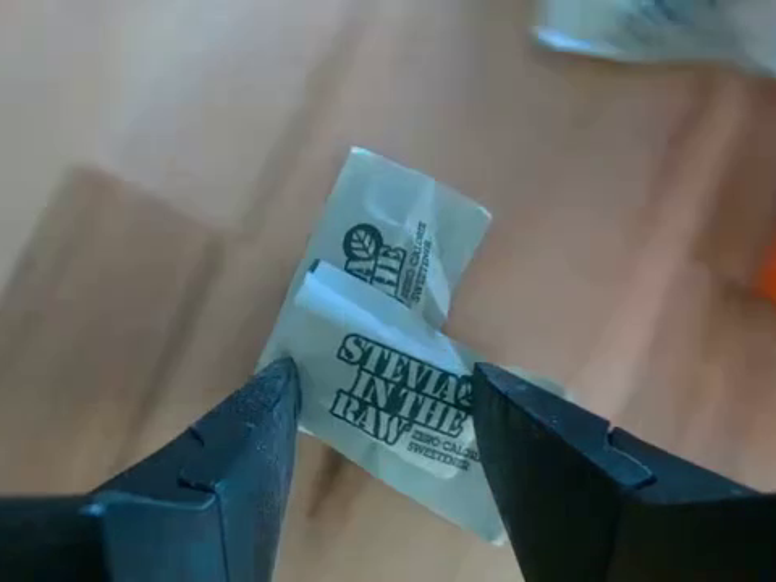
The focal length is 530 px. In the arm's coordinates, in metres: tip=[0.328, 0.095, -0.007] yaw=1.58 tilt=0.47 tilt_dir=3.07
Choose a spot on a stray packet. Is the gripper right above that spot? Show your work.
Stray packet: pixel (746, 33)
Spot straight below the gripper: (390, 384)
Offset right in the picture ≈ 0.086 m
Offset up in the picture ≈ 0.082 m
Picture right, in the arm's axes = (cos(yaw), sin(yaw)) = (cos(1.58), sin(1.58)) = (-0.009, 1.000)
Picture up, in the arm's axes = (-sin(yaw), cos(yaw)) = (-1.000, -0.009)
Move = offset right * picture right + offset up * picture up = 0.086 * (-0.009, 1.000) + 0.082 * (-1.000, -0.009) = (-0.083, 0.085) m
Target = tip + move = (0.328, 0.095) + (-0.083, 0.085) = (0.245, 0.180) m
Length of the move = sqrt((-0.083)^2 + 0.085^2) = 0.119 m
Lined up (within 0.02 m)? 0.119 >= 0.02, so no
